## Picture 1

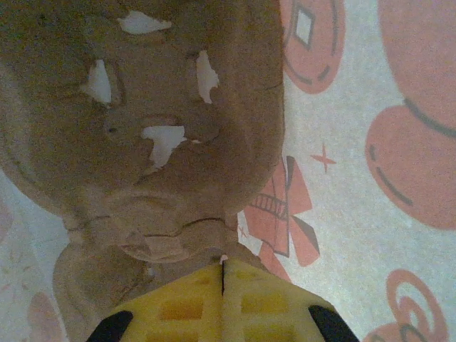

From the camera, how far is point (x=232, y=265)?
8.5 cm.

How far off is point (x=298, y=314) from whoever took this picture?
6.0 cm.

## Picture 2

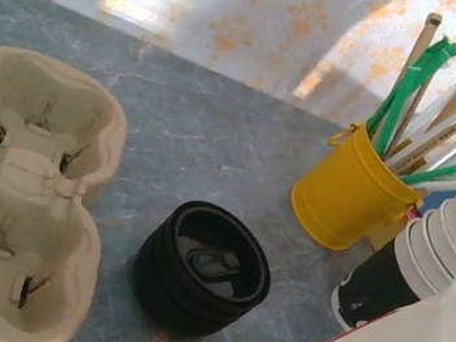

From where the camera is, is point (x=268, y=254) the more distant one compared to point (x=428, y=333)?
Yes.

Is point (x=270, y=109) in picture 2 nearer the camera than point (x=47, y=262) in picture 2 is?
No.

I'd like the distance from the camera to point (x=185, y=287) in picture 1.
7.3 cm.

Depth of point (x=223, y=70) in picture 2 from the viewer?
65.4 cm.

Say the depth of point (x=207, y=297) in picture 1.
7.0 cm.

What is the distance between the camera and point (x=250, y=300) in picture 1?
7.0 cm.

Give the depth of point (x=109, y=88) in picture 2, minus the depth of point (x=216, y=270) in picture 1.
41.7 cm.

